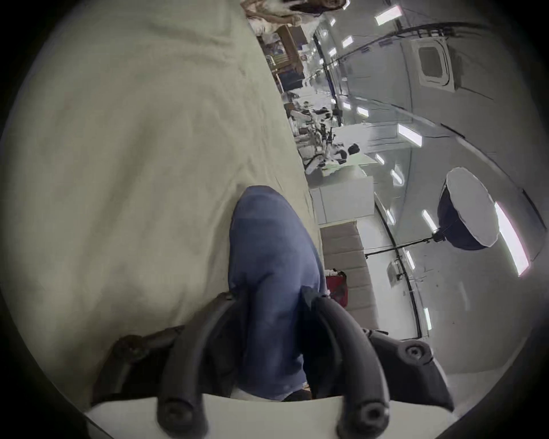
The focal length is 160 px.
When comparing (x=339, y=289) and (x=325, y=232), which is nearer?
(x=339, y=289)

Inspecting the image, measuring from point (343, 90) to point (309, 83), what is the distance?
65.53 inches

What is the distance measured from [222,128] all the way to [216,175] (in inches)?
2.34

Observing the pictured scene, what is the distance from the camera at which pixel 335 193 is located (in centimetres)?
336.0

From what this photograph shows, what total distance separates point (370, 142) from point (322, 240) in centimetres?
570.5

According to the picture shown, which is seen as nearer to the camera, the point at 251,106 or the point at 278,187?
the point at 251,106

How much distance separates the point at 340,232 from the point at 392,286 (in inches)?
227.95

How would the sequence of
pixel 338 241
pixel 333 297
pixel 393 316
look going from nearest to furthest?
pixel 333 297 → pixel 338 241 → pixel 393 316

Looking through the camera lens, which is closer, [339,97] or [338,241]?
[338,241]

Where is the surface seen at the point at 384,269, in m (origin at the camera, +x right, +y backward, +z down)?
(4.426, -5.422, 2.010)

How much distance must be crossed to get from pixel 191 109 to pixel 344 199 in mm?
3681

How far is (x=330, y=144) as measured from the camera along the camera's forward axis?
8.522 ft

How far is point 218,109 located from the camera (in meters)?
0.138

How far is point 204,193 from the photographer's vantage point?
0.113m

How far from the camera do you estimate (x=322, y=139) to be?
296.1 cm

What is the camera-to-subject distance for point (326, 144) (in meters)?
2.691

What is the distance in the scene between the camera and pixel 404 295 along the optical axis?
175.07 inches

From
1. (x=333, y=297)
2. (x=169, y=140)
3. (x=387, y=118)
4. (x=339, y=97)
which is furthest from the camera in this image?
(x=339, y=97)

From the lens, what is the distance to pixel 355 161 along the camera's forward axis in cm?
348.5

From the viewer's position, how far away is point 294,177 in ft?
1.973

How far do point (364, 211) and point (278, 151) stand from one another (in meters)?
3.712

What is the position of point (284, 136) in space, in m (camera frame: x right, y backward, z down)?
(0.035, -0.572, -0.319)

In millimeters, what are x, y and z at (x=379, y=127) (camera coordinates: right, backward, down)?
(3862, -4595, -3426)
